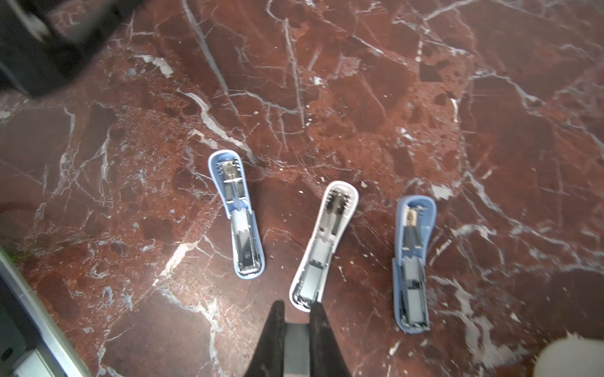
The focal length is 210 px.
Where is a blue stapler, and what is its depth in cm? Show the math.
Location: (225, 164)
Edges: (221, 150), (254, 277)
Size in the image = √((254 - 221)² + (277 - 150)²) = 131 px
True size ≈ 11.1 cm
Distance from the camera = focal length · true size / size in the image = 210 · 11.1 / 131 = 17.8 cm
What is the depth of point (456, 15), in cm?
26.1
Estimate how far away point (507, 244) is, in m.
0.204
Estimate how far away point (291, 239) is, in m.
0.209
